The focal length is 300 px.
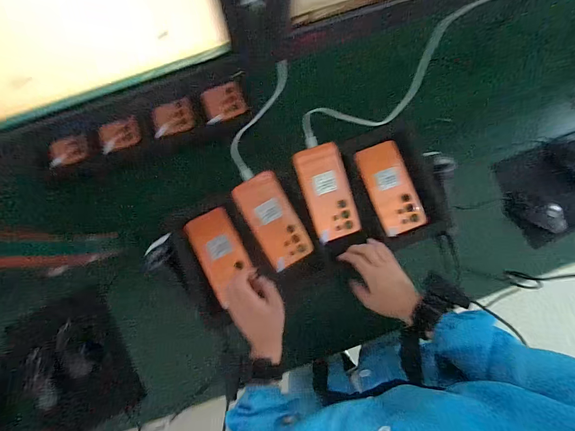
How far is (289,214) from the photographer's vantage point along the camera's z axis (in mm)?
549

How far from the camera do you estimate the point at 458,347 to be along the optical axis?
1.346 ft

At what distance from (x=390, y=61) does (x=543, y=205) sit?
0.46 meters

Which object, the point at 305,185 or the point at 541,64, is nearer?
the point at 305,185

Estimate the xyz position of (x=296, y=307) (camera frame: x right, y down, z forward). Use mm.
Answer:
(20, 207, 678)

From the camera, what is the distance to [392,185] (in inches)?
22.57

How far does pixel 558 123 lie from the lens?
2.184 ft

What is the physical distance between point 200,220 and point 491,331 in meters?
0.47

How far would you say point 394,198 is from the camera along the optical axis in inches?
22.61

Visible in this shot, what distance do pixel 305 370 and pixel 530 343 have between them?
4.029 ft

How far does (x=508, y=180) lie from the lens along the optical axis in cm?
67.3

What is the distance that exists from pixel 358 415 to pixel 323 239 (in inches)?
11.12

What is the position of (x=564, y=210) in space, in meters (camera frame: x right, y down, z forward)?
(0.573, -0.011, 0.632)

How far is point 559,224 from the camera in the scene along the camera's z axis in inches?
24.57

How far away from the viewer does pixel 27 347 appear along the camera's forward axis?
63.2cm

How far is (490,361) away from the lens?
1.237 ft

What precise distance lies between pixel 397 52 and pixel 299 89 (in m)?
0.16

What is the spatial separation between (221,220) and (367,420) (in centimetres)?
37.6

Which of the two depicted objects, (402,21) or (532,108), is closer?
(402,21)

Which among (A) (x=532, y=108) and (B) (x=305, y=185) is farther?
(A) (x=532, y=108)

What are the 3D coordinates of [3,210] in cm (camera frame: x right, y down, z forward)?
(-50.1, -0.9, 53.5)

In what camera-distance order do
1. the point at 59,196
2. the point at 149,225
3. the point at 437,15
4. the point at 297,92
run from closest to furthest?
the point at 437,15, the point at 297,92, the point at 59,196, the point at 149,225

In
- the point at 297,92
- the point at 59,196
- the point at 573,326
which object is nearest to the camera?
the point at 297,92
